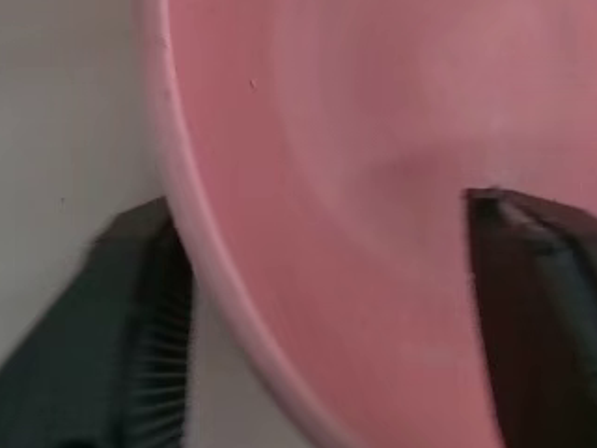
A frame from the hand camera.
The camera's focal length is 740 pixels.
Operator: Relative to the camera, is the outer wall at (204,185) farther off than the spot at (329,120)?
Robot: No
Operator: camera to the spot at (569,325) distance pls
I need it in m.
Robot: 0.070 m
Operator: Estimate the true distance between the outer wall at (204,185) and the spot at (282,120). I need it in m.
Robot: 0.045 m
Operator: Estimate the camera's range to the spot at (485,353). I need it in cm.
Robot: 9.0 cm
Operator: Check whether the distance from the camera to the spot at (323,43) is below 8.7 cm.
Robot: No
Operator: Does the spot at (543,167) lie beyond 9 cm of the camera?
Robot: Yes
